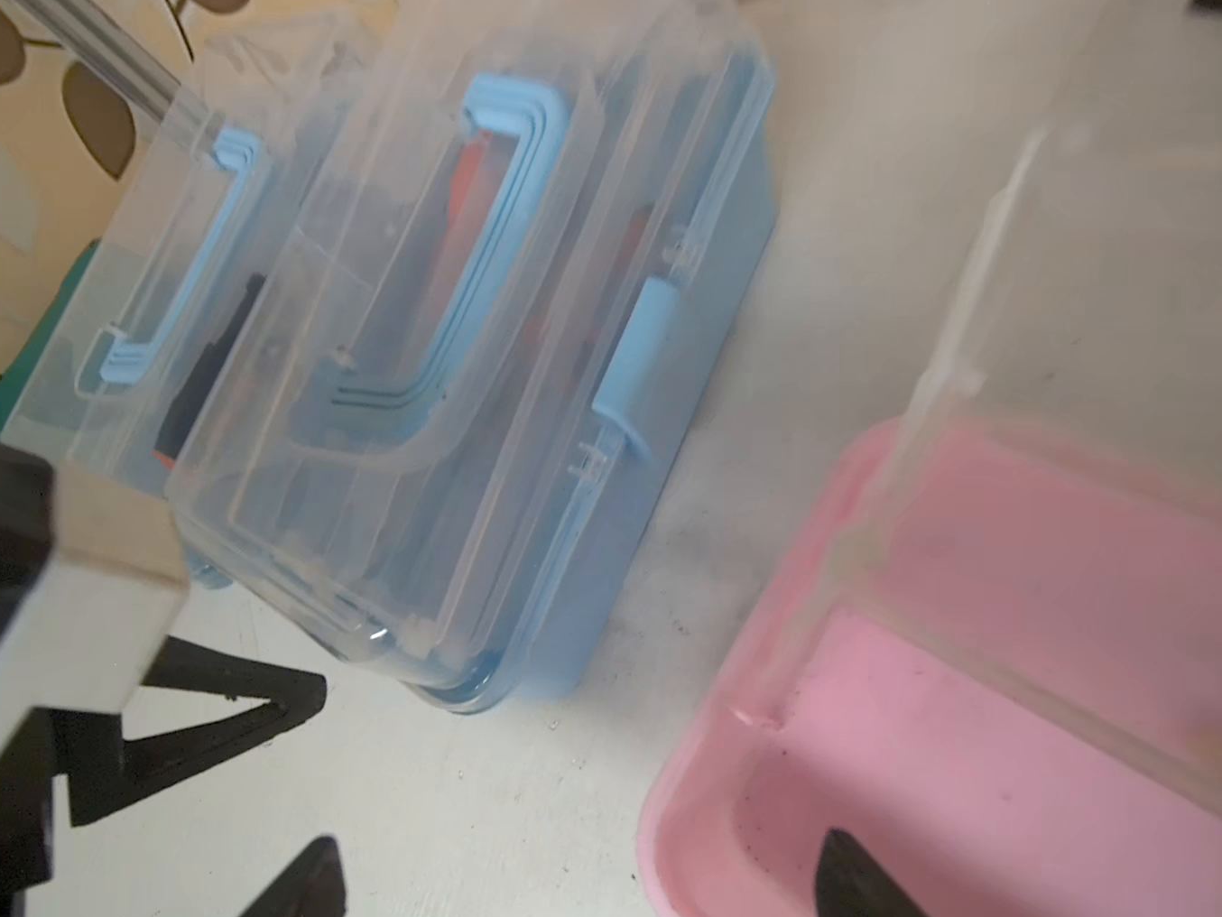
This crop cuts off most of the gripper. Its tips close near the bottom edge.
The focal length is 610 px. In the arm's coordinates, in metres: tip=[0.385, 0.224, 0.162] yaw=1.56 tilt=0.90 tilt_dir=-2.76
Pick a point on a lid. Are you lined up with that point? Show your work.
Lid: pixel (132, 360)
Where the gripper would land if lowered straight down: (738, 815)
Gap right in the image ~ -0.237 m
Gap up in the image ~ 0.179 m
Image right, in the arm's axes = (cos(yaw), sin(yaw)) = (cos(1.56), sin(1.56)) = (0.011, 1.000)
Image up, in the arm's axes = (-sin(yaw), cos(yaw)) = (-1.000, 0.011)
Move = gap right * image right + gap up * image up = -0.237 * (0.011, 1.000) + 0.179 * (-1.000, 0.011) = (-0.182, -0.235) m
Target = tip + move = (0.385, 0.224) + (-0.182, -0.235) = (0.203, -0.011) m
Length of the move = sqrt((-0.182)**2 + (-0.235)**2) = 0.297 m
Lined up (within 0.02 m)? 0.297 >= 0.02, so no
